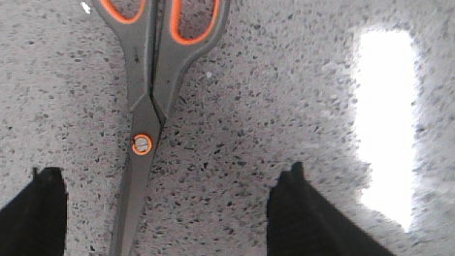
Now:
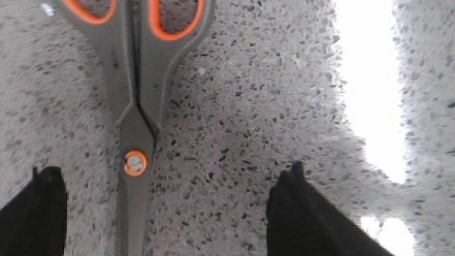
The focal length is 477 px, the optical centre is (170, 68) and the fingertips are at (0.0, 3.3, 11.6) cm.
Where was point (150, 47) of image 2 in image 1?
[168, 48]
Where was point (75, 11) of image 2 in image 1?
[108, 10]
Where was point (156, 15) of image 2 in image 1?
[176, 22]
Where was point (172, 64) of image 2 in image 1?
[184, 65]
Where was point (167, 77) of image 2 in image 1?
[178, 75]
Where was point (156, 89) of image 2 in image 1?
[168, 84]
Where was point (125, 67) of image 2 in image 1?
[144, 63]
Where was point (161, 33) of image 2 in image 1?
[178, 37]
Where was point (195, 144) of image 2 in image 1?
[195, 137]
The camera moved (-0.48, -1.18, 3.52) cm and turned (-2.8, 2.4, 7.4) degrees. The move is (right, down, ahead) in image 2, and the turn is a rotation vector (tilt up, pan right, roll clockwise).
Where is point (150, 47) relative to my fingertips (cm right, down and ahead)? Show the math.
Match in image 1: (168, 48)
Lens distortion: small
With the camera's turn undone = (168, 48) rotated by (2.8, -2.4, -7.4) degrees = (144, 26)
Disparity in y = 26 - 47 = -21 px
Pixels from centre = 26 - 68 = -42 px
Depth = (focal length · move down - pixels from centre · move ahead) / disparity = (477 · (-1.18) - (-42) · 3.52) / (-21) = (-562.86 - (-147.84)) / (-21) = -415.02 / (-21) = 19.8 cm
Right of the camera = (x - centre x) · depth / focal length = (150 - 170) · 19.8 / 477 = -0.8 cm
Down from the camera = (y - centre y) · depth / focal length = (47 - 68) · 19.8 / 477 = -0.9 cm
Offset = (right, down, depth) - fingertips = (-0.8, -0.9, 19.8) - (0.0, 3.3, 11.6) = (-0.8, -4.2, 8.2) cm
Would closing now pinch that exact spot? no
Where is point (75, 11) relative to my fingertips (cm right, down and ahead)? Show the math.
Match in image 1: (108, 10)
Lens distortion: small
With the camera's turn undone = (108, 10) rotated by (2.8, -2.4, -7.4) degrees = (79, -4)
Disparity in y = -4 - 11 = -15 px
Pixels from centre = -4 - 68 = -72 px
Depth = (focal length · move down - pixels from centre · move ahead) / disparity = (477 · (-1.18) - (-72) · 3.52) / (-15) = (-562.86 - (-253.44)) / (-15) = -309.42 / (-15) = 20.6 cm
Right of the camera = (x - centre x) · depth / focal length = (75 - 170) · 20.6 / 477 = -4.1 cm
Down from the camera = (y - centre y) · depth / focal length = (11 - 68) · 20.6 / 477 = -2.5 cm
Offset = (right, down, depth) - fingertips = (-4.1, -2.5, 20.6) - (0.0, 3.3, 11.6) = (-4.1, -5.8, 9.0) cm
Would closing now pinch that exact spot? no
